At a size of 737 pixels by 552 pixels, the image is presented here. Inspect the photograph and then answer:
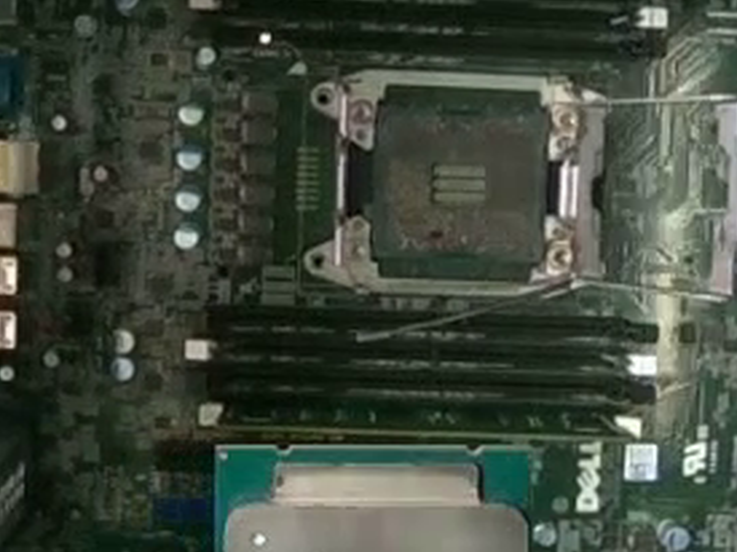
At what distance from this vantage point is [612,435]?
0.38 meters

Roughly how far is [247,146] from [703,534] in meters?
0.21

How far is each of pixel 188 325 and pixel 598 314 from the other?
5.62 inches

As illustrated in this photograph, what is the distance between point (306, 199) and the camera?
0.37 meters

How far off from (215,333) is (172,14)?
110 millimetres

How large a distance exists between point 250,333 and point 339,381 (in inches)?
1.36

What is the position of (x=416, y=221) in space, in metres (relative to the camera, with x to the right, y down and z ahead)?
(0.016, -0.019, 0.368)

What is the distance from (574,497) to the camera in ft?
1.26

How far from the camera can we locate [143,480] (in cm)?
37.2

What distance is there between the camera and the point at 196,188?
359 millimetres

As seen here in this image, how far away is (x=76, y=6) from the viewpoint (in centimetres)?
35.4

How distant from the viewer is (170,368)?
36.8cm

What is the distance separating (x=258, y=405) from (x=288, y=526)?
219 mm

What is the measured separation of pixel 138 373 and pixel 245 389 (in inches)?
1.49

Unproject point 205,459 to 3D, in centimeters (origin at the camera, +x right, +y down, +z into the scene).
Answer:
(-5.7, 6.3, 36.8)

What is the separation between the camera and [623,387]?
0.37 m

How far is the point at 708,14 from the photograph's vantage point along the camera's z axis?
0.37 m

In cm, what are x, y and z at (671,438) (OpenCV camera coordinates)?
(10.6, 5.7, 38.6)
